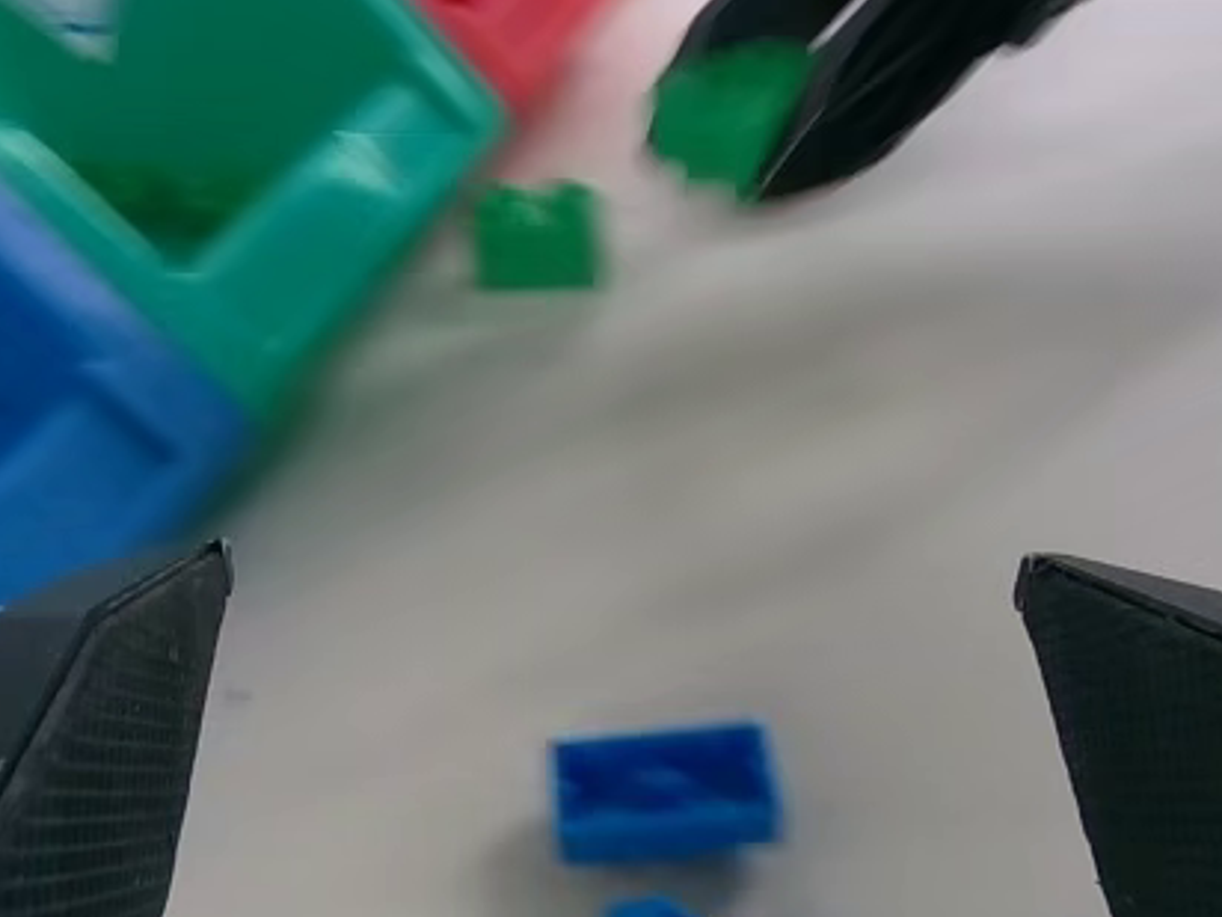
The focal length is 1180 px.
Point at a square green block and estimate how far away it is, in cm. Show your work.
Pixel: (535, 235)
Opposite edges: (476, 235), (600, 235)
Apparent size = 600 - 476 = 124 px
Physical size ≈ 3.0 cm
Distance = focal length × physical size / apparent size = 1180 × 3.0 / 124 = 28.5 cm
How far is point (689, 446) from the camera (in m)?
0.234
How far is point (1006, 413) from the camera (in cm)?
22.5
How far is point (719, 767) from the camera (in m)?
0.172
